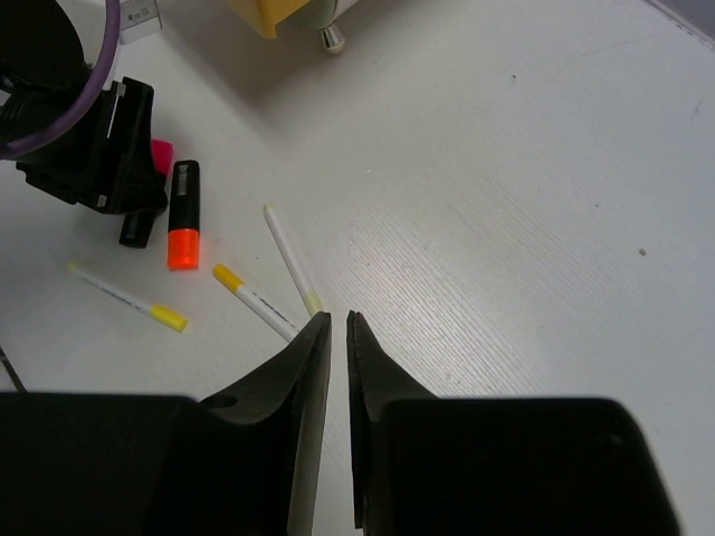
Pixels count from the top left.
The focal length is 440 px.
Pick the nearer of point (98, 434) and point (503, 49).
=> point (98, 434)
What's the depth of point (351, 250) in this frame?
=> around 388 millimeters
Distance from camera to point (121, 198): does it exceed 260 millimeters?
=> yes
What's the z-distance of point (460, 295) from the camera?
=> around 373 millimeters
